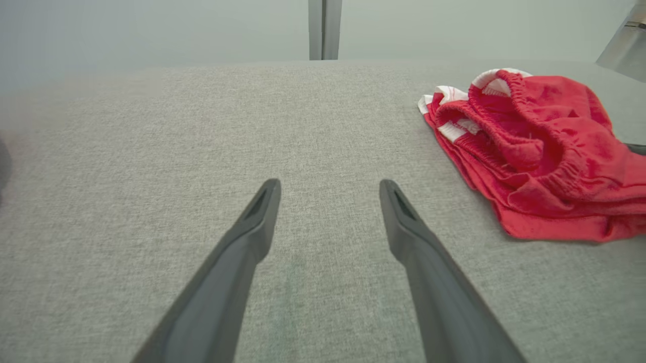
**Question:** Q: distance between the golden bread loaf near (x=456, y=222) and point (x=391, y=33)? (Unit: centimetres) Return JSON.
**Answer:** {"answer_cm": null}

